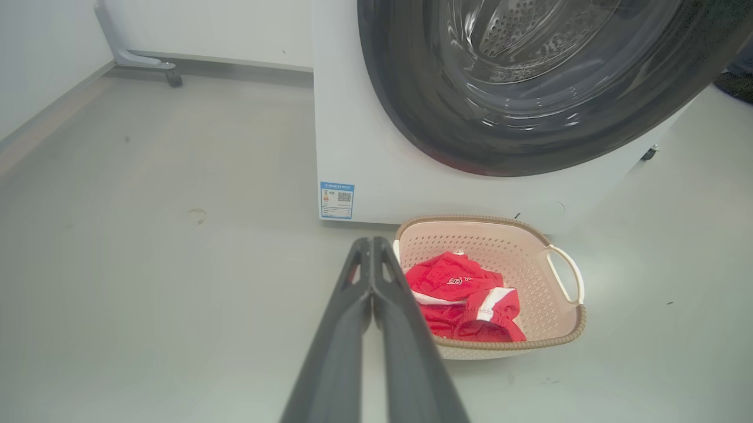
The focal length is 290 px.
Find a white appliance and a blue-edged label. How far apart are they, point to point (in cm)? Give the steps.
White appliance: pixel (385, 184), depth ≈ 57.4 cm
Blue-edged label: pixel (336, 192), depth ≈ 59.9 cm
Gap across the image ≈ 10.2 cm
Depth gap = 59.9 - 57.4 = 2.5 cm
Total distance = sqrt(gap across the image^2 + depth gap^2) = sqrt(10.2^2 + 2.5^2) = 10.5 cm
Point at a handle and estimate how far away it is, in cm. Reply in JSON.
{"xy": [553, 248], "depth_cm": 51.7}
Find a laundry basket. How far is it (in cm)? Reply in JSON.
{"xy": [500, 242], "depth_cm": 59.3}
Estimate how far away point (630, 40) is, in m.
0.356
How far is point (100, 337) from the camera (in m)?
0.477
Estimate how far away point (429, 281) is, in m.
0.552
